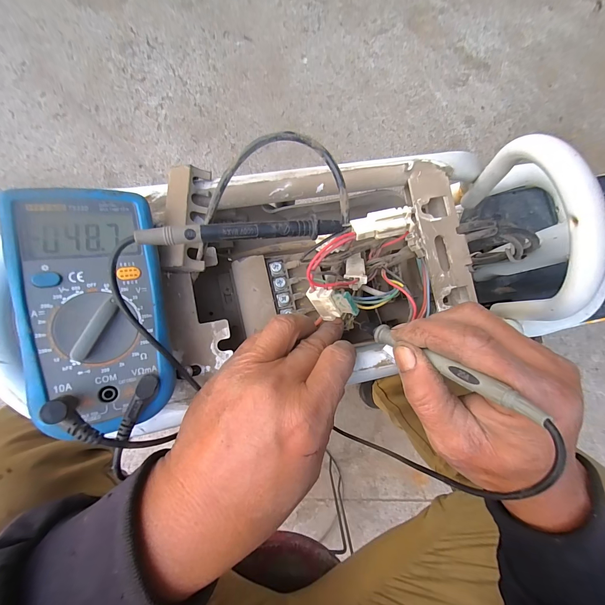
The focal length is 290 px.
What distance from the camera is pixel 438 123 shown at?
2.337 ft

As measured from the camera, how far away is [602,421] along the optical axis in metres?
0.738

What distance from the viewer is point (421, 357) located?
170 millimetres

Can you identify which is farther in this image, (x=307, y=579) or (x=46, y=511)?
(x=307, y=579)

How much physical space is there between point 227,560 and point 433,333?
0.508ft

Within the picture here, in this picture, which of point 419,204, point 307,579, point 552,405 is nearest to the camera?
point 552,405

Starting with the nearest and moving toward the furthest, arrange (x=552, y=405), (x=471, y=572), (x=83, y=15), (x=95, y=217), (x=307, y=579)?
(x=552, y=405)
(x=95, y=217)
(x=471, y=572)
(x=307, y=579)
(x=83, y=15)

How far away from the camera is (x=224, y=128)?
2.243ft

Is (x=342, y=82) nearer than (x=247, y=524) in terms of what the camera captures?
No

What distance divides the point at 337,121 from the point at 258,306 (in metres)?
0.650

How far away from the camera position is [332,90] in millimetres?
695

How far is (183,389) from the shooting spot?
19.9 cm

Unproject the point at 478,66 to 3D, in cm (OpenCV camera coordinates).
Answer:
(43.2, -58.2, 71.9)

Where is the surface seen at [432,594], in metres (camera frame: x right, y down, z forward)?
(0.130, 0.290, 0.291)

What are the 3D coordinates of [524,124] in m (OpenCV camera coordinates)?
(0.555, -0.445, 0.731)

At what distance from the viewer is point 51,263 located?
15.5cm

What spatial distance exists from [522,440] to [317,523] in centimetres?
72.4

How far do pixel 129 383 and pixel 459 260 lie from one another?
0.810ft

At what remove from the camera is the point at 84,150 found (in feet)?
2.185

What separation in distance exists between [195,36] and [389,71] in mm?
464

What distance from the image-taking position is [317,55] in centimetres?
69.4

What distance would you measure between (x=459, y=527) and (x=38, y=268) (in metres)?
0.413

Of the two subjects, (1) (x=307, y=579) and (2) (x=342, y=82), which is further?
(2) (x=342, y=82)
